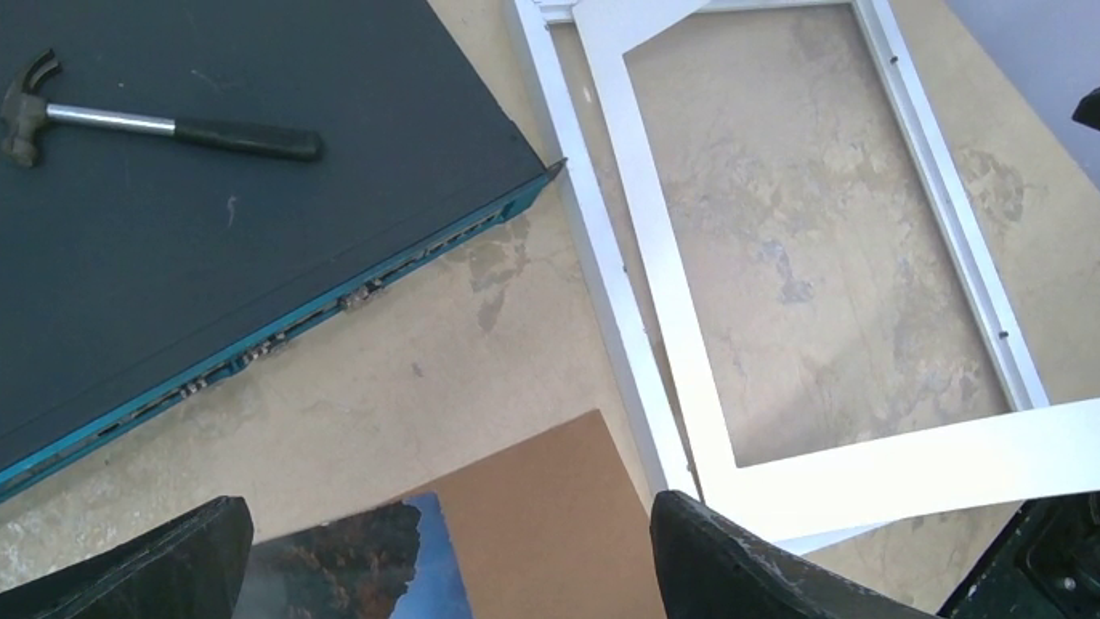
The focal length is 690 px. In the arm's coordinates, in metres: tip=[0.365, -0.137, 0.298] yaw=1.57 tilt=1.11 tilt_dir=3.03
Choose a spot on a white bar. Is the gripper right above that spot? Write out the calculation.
White bar: pixel (658, 440)
Going straight down, the gripper lands at: (371, 553)
Offset right in the picture ≈ 0.180 m
Offset up in the picture ≈ 0.072 m
Picture right, in the arm's axes = (cos(yaw), sin(yaw)) = (cos(1.57), sin(1.57)) = (0.001, 1.000)
Picture up, in the arm's axes = (-sin(yaw), cos(yaw)) = (-1.000, 0.001)
Move = offset right * picture right + offset up * picture up = 0.180 * (0.001, 1.000) + 0.072 * (-1.000, 0.001) = (-0.072, 0.180) m
Goal = tip + move = (0.365, -0.137) + (-0.072, 0.180) = (0.293, 0.043) m
Length of the move = sqrt((-0.072)^2 + 0.180^2) = 0.194 m
Lined up (within 0.02 m)? 0.194 >= 0.02, so no
